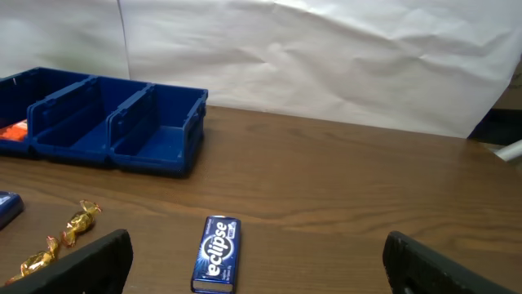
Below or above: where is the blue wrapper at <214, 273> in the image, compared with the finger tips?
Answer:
Below.
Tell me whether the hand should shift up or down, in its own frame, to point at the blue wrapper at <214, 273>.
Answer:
Down.
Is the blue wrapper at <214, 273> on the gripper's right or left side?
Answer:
Left.
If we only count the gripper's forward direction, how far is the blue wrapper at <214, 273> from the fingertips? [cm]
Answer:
8.1 cm.
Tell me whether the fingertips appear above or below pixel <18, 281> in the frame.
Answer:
Above.
